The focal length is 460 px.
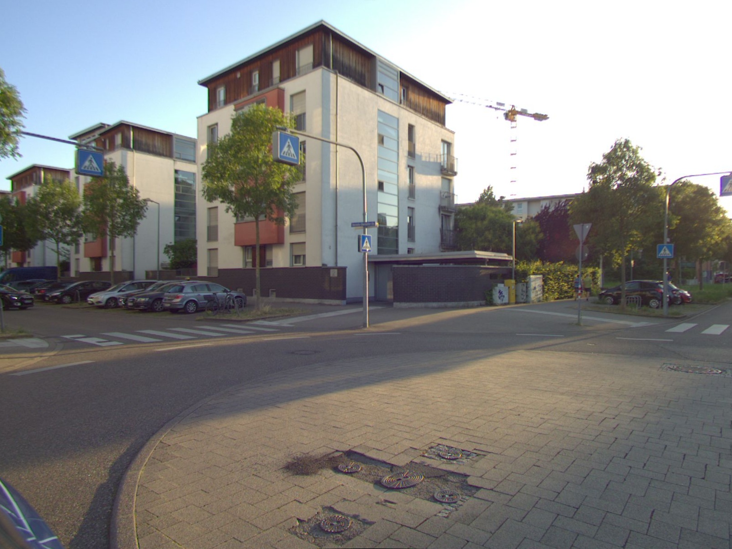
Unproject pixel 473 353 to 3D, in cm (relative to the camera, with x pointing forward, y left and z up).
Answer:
(1031, -243, -174)

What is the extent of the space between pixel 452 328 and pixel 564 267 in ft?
56.7

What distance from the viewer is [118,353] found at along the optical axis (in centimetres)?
1028

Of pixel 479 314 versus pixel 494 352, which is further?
pixel 479 314

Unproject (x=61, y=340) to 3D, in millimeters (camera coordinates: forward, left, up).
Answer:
(12610, 8304, -1760)

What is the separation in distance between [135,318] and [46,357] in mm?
11924

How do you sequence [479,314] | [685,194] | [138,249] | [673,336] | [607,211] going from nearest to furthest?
[673,336]
[479,314]
[607,211]
[685,194]
[138,249]

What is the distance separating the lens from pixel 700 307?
85.8 feet

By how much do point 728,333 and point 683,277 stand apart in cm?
6403

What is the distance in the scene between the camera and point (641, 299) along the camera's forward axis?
23.5 metres

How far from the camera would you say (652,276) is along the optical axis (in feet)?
223

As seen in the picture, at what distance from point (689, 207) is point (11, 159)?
36.2 meters

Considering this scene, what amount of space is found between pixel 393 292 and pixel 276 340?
1462 centimetres

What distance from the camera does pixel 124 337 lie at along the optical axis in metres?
13.3

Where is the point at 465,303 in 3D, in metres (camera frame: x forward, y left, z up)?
(21.96, -4.80, -1.35)

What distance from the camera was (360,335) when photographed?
1438cm

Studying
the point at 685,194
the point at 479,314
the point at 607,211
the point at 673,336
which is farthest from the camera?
the point at 685,194

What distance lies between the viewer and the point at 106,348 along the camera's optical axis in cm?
1103

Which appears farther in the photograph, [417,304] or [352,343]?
[417,304]

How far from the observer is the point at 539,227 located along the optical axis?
35.0 m

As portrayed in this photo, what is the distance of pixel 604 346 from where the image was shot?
1209 centimetres

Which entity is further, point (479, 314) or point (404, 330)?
point (479, 314)

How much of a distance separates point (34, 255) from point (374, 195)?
5018 centimetres
